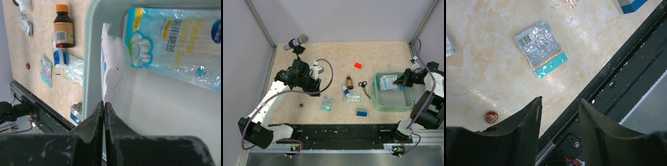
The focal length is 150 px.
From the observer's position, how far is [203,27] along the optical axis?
0.170 metres

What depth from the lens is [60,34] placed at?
13.82 inches

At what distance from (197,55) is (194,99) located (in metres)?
0.068

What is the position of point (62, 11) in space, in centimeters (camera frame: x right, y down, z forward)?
(-11.4, -16.7, 34.8)

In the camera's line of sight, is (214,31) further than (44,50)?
No

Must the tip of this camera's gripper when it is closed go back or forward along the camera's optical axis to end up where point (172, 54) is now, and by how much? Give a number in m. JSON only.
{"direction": "forward", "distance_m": 0.049}

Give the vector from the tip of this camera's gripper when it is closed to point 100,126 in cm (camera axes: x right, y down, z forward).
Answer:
(0.0, 0.3, -6.4)

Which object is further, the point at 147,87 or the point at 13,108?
the point at 13,108

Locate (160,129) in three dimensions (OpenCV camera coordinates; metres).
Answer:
(0.087, 0.081, 0.259)

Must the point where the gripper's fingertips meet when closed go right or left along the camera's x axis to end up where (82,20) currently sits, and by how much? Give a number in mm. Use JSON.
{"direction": "left", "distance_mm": 59}

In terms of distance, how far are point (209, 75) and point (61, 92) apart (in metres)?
0.416

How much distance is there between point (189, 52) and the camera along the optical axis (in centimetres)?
18.5

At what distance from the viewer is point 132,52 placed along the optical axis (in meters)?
0.243

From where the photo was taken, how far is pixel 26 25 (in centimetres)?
54.7

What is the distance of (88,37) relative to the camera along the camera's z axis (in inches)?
8.80

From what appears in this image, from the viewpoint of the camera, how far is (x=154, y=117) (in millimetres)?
261

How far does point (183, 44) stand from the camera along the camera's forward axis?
0.187 metres

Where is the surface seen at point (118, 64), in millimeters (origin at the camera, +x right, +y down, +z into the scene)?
(8, -18, 146)

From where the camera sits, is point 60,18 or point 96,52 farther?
point 60,18

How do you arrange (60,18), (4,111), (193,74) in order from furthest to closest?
(4,111)
(60,18)
(193,74)

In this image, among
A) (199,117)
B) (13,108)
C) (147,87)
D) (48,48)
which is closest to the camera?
(199,117)

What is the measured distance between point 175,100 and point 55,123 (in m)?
0.464

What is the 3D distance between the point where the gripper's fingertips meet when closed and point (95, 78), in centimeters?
11.2

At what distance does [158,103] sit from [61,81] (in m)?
0.326

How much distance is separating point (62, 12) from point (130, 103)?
0.261 meters

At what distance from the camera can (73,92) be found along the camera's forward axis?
434 mm

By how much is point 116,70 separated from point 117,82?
0.038 feet
